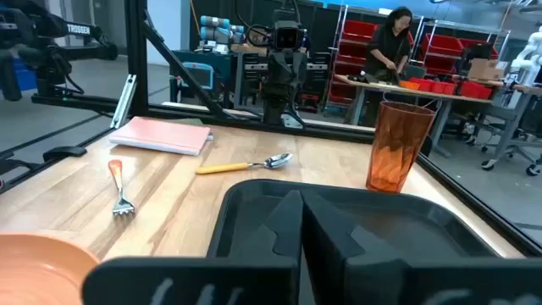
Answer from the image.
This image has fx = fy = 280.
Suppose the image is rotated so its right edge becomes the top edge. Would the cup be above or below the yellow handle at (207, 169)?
above
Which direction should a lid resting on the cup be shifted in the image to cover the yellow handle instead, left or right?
left
